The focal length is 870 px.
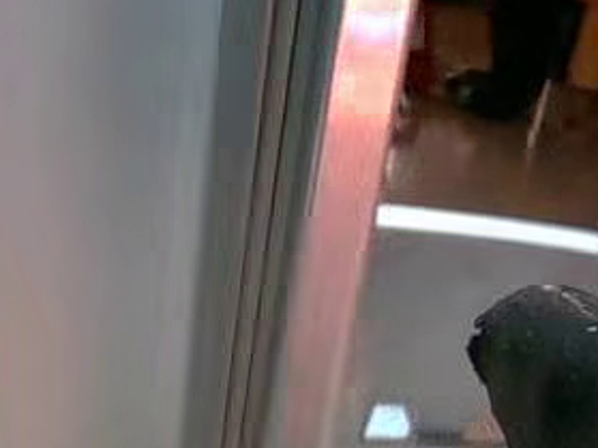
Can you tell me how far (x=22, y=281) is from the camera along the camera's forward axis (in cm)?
20.0

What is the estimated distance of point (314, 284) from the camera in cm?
18.7

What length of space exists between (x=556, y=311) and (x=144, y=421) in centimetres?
15.2

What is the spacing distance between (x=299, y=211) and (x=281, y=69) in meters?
0.03

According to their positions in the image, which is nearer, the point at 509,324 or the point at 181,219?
the point at 509,324

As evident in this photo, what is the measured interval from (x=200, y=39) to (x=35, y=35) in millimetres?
35

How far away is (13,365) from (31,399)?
0.01 meters

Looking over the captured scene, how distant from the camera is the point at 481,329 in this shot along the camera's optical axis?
0.11 m

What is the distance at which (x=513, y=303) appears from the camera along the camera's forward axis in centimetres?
10.3

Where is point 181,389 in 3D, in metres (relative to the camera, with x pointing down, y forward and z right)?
(0.043, 0.217, -0.030)

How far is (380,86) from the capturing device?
17.3 cm

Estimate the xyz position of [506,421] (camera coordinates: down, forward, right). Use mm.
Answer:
(23, 102, 24)

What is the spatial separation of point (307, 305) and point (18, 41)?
0.276 ft

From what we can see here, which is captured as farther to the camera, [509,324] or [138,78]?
[138,78]

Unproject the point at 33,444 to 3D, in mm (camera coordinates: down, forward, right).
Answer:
(60, 222, -72)

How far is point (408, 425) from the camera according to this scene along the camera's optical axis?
0.79 meters

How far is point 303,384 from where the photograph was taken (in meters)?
0.20

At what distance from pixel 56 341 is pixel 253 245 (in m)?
0.06

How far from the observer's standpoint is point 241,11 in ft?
0.55

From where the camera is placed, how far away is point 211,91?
17.9cm
